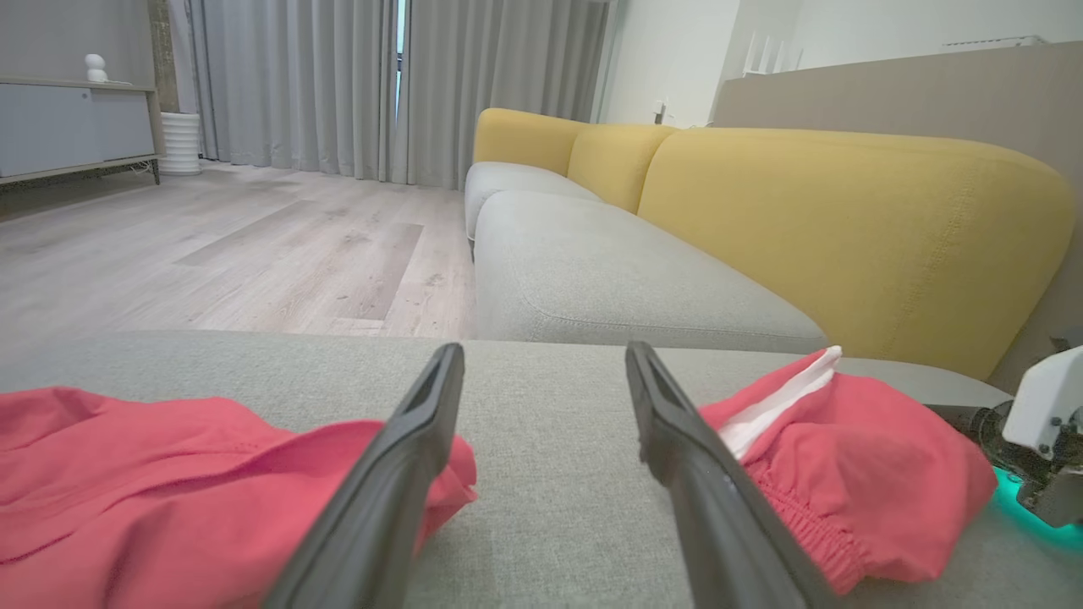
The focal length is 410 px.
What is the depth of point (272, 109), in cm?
293.0
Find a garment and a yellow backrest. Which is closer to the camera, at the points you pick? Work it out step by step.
Garment: pixel (874, 479), depth ≈ 21.1 cm
Yellow backrest: pixel (900, 231), depth ≈ 64.5 cm
Depths: 21.1 < 64.5
Closer: garment
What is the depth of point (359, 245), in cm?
174.7
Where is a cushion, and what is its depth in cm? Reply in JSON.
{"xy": [588, 277], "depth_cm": 67.0}
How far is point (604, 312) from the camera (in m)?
0.603
